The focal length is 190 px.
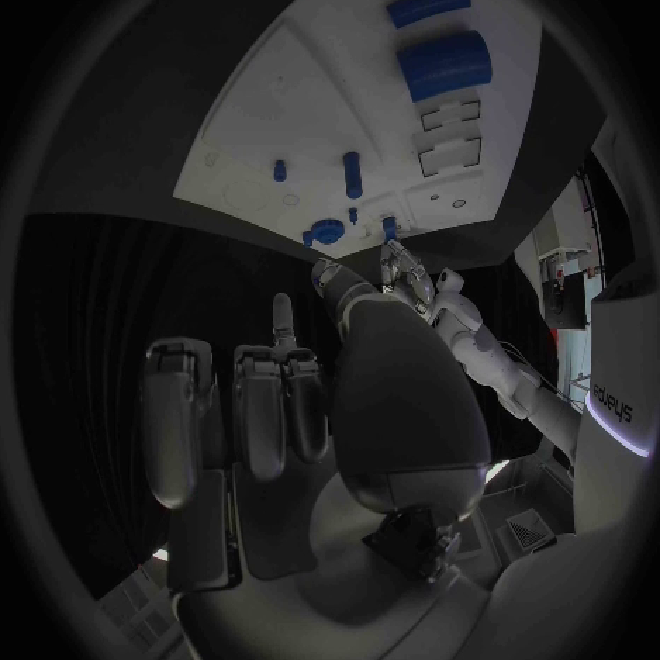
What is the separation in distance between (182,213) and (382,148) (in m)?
0.294

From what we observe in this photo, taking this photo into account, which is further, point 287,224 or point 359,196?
point 287,224

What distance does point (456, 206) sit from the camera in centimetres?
25.0

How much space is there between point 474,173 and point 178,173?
381 mm

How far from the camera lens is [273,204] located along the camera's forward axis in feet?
0.823

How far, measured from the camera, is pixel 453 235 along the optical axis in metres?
0.383

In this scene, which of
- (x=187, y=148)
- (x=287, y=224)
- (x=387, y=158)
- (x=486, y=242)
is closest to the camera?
(x=187, y=148)

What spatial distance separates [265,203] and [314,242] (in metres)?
0.166

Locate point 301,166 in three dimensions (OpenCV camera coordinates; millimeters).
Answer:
(-30, -140, 172)

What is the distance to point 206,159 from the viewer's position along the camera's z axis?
0.146 metres

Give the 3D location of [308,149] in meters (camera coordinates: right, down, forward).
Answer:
(-0.020, -0.141, 0.152)

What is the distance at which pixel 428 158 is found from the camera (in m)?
0.152

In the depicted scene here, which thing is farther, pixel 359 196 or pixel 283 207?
pixel 283 207

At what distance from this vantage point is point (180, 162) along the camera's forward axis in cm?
14.1

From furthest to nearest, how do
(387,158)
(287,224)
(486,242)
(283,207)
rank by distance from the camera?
1. (486,242)
2. (287,224)
3. (283,207)
4. (387,158)

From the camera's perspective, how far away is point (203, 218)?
0.814 ft

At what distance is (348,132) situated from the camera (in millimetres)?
136

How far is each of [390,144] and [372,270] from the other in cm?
50.9

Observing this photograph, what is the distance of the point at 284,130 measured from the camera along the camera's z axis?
0.127m

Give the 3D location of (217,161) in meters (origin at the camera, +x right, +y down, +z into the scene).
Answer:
(-0.123, -0.148, 0.153)

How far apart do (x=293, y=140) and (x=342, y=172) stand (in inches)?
2.64

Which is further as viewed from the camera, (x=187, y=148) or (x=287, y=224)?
(x=287, y=224)

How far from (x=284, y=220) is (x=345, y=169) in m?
0.162
